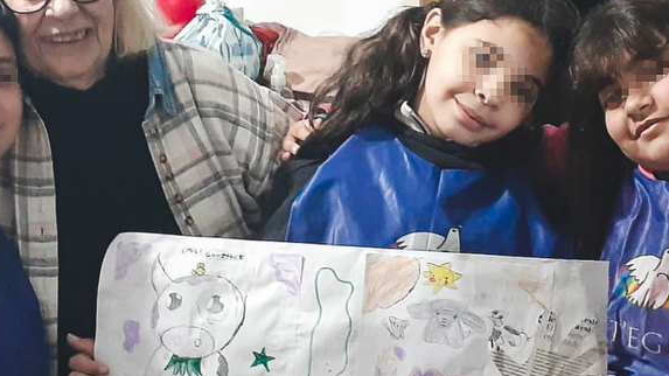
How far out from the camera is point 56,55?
3.78 feet

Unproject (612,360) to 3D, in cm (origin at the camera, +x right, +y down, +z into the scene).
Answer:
(29, 18, 102)

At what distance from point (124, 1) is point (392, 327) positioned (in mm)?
494

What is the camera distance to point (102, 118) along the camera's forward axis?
3.99ft

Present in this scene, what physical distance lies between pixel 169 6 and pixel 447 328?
1356 millimetres

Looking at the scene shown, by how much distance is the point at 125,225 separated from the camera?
3.92 ft

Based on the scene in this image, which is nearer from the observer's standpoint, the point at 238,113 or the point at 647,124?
the point at 647,124

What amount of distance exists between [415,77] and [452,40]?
92 millimetres

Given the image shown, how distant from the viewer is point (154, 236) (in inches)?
43.6

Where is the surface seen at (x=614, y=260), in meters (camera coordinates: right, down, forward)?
(0.29, 0.08, 1.03)

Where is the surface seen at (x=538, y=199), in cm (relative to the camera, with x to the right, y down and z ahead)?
(23, 1, 111)

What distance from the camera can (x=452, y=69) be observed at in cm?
109

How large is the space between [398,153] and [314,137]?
0.13 metres

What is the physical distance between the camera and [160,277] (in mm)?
1094

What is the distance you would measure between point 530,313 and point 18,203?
0.57 m

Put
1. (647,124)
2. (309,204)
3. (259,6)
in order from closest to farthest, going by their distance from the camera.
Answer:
1. (647,124)
2. (309,204)
3. (259,6)

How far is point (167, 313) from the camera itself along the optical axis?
1.09 m

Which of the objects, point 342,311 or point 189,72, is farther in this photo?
point 189,72

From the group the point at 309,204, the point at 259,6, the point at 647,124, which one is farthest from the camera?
the point at 259,6

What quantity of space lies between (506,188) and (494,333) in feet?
0.57

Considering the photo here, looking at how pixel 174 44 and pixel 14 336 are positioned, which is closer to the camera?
pixel 14 336

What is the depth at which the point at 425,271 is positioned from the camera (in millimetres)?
1041

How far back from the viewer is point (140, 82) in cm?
123
